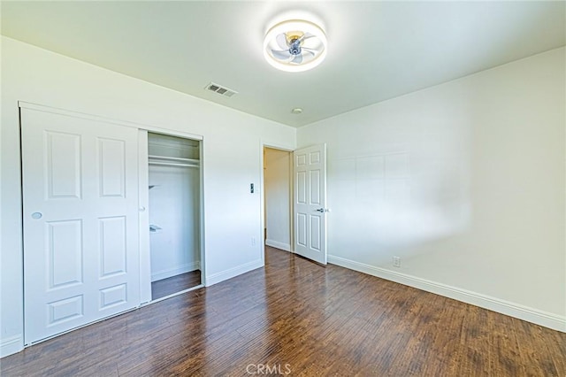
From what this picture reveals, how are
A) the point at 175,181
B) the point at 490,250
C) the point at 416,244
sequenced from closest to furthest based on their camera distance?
the point at 490,250
the point at 416,244
the point at 175,181

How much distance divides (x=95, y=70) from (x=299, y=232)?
3.66 m

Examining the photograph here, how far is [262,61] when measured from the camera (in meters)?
2.15

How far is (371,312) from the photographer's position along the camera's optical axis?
2.33m

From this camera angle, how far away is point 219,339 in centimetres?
194

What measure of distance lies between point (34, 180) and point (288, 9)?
2512 millimetres

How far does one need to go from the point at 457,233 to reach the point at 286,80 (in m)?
2.69

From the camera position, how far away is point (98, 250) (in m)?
2.21

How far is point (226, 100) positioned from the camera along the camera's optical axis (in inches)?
120

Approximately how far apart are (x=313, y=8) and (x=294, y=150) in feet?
9.60

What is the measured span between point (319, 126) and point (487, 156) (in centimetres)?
241

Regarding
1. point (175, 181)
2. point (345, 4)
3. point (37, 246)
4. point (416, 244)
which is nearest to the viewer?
point (345, 4)

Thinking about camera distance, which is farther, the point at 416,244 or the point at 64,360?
the point at 416,244

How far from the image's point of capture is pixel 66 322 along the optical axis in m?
2.03

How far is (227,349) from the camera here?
71.7 inches

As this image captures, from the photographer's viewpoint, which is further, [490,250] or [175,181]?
[175,181]

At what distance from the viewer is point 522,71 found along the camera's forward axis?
7.18 ft

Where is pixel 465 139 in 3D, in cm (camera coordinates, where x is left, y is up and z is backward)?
(-210, 57, -252)

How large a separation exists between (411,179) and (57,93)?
3.98 m

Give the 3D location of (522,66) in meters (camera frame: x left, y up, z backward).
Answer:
(-2.39, 1.22, -2.19)

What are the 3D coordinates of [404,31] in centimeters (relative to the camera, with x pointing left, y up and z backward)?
(-98, 127, -177)

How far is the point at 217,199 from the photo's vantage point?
3.18m

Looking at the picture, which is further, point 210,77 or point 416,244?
point 416,244
